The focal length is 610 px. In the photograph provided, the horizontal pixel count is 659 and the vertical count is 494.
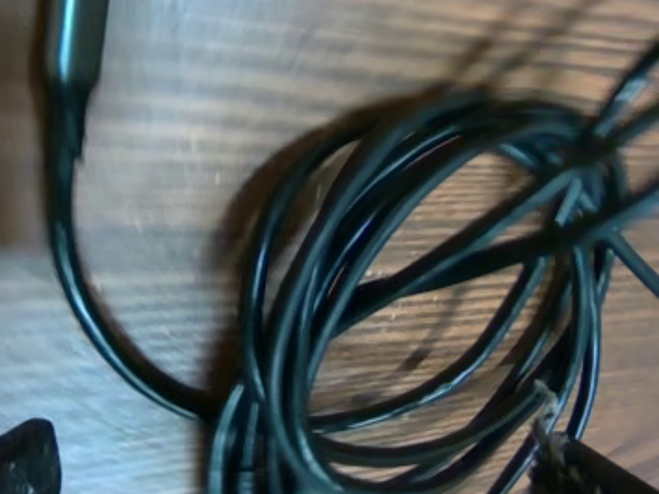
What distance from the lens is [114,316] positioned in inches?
5.20

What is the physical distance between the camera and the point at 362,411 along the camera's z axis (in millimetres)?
169

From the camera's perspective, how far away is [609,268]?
0.193m

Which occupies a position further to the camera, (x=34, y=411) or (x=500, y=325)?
(x=500, y=325)

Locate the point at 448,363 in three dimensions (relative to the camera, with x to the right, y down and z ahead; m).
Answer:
(0.035, 0.034, 0.180)

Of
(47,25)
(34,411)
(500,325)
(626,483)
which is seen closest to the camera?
(626,483)

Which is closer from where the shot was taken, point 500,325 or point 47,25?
point 47,25

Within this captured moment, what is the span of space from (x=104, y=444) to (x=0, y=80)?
0.279 ft

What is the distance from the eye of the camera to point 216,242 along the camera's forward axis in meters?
0.137

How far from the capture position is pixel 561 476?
0.087 meters

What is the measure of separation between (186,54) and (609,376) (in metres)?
0.178

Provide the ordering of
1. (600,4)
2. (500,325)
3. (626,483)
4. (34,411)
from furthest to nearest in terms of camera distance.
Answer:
1. (500,325)
2. (600,4)
3. (34,411)
4. (626,483)

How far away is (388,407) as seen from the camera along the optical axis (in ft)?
0.563

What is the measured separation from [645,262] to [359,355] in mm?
105

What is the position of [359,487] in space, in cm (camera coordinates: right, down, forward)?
(0.8, 6.5, 16.3)

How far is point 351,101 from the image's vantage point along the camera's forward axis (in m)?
0.139

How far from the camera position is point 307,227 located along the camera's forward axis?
0.145m

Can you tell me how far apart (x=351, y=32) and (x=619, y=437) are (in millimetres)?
184

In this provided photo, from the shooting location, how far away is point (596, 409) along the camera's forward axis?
21.7 cm

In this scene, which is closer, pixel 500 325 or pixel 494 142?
pixel 494 142

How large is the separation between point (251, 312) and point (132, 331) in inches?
1.07

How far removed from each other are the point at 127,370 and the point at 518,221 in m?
0.111

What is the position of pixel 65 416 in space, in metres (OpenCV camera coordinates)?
(-0.060, 0.039, 0.135)
